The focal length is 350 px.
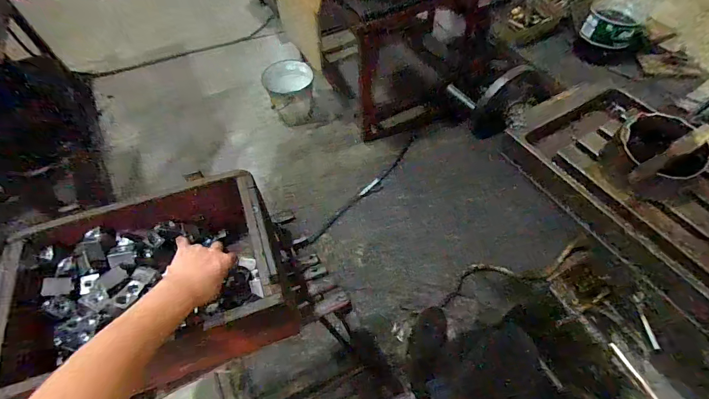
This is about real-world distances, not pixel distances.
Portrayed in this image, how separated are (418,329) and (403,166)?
2.476ft

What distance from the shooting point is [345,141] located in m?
1.810

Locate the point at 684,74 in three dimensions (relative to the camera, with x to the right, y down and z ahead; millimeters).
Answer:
(1192, -451, 1252)

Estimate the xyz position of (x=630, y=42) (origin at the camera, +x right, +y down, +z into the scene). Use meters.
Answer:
(1.009, -0.576, 1.265)

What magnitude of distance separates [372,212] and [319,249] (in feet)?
0.933

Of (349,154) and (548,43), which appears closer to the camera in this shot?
(548,43)

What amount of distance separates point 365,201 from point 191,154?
3.749ft

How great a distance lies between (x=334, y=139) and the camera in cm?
182.0

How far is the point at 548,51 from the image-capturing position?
1459mm

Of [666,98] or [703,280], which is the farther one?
[666,98]

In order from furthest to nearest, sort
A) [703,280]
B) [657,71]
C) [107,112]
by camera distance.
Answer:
[107,112] > [657,71] > [703,280]

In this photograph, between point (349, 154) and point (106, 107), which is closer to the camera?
point (349, 154)

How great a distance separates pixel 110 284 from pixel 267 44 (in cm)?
192.2

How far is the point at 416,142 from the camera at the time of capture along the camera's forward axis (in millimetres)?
1612

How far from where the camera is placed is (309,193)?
188.8 cm

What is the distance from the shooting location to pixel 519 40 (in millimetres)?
1457

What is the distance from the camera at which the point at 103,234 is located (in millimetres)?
525

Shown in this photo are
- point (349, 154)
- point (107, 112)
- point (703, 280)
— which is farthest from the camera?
point (107, 112)

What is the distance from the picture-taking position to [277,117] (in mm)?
1773

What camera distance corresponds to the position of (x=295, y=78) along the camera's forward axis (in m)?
1.728

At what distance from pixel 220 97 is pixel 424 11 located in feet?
4.055

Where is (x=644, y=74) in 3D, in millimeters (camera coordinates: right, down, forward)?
(1099, -474, 1311)

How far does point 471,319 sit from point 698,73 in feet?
3.901
